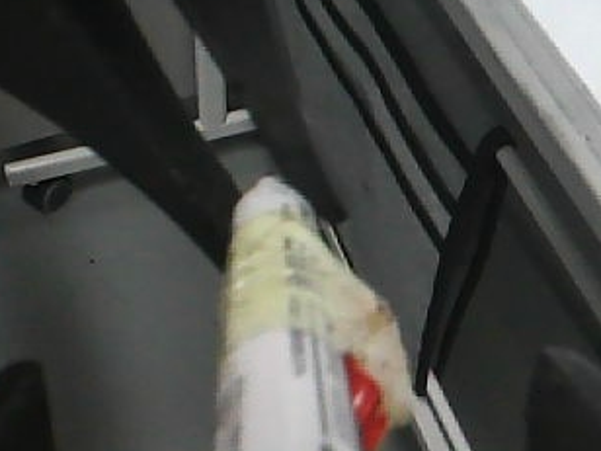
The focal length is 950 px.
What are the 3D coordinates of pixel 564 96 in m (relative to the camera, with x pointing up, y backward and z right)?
(0.045, -0.335, 0.093)

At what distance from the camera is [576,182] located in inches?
13.01

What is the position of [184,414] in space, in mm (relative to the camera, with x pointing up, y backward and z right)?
(-233, -1200, -144)

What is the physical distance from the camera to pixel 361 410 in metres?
0.117

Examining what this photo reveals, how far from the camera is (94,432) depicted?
1190mm

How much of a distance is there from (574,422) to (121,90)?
3.49 inches

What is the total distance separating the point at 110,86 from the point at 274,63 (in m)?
0.027

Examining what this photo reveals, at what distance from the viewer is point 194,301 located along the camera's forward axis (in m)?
1.292

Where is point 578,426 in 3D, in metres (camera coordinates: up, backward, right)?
(-0.020, -0.098, 0.028)

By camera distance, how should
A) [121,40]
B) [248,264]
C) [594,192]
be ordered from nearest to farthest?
[248,264], [121,40], [594,192]

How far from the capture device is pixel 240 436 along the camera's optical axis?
9.3 cm

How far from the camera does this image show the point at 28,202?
54.58 inches

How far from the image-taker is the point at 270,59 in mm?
151

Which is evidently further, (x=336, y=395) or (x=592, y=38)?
(x=592, y=38)

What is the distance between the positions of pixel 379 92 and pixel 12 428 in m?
0.531

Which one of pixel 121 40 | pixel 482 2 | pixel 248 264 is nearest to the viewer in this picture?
pixel 248 264

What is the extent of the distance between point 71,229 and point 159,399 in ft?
0.983

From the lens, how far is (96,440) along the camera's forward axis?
1185mm

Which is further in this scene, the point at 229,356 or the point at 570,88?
the point at 570,88

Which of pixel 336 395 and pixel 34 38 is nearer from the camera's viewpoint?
pixel 336 395

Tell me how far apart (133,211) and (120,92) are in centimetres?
124.7

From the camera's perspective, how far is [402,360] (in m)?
0.138
